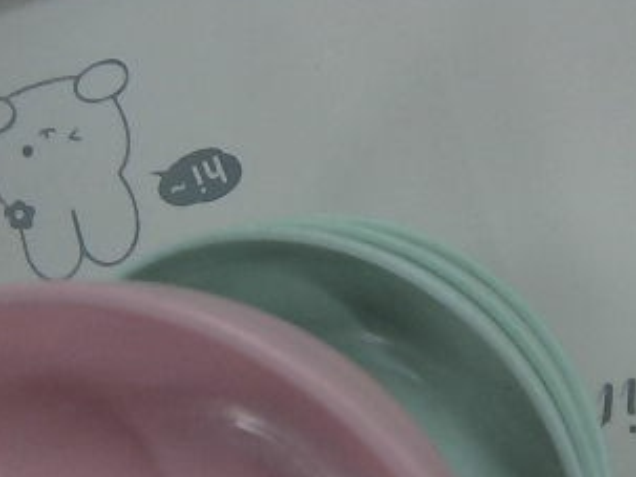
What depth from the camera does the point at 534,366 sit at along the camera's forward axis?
26.7 centimetres

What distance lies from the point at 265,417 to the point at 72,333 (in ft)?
0.14

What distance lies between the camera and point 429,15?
27.8cm

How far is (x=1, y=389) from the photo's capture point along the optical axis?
0.709 ft

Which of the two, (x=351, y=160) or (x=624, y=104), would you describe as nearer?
(x=624, y=104)

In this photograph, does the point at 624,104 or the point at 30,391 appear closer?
the point at 30,391

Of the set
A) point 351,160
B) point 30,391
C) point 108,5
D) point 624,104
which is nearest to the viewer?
point 30,391

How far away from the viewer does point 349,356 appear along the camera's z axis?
0.28 m

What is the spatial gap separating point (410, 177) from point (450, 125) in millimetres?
19

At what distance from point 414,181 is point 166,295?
10.3cm

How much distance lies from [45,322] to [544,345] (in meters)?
0.14

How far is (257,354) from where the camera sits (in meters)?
0.20

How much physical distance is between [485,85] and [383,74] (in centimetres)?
3.1

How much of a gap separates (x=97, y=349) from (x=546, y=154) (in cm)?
13.4

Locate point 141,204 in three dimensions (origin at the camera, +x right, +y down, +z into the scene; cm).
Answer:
(-5.5, -1.1, 31.3)

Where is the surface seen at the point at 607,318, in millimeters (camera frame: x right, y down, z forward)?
(81, 23, 268)

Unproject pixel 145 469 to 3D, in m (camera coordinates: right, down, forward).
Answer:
(-0.037, 0.050, 0.220)

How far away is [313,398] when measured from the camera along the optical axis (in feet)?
0.67

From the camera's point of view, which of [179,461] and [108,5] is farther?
[108,5]

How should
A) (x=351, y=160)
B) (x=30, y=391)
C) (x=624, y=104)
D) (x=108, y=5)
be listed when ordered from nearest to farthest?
(x=30, y=391)
(x=624, y=104)
(x=351, y=160)
(x=108, y=5)

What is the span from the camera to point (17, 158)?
1.068 ft

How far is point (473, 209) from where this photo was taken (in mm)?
278

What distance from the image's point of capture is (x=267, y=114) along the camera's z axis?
29.7 cm
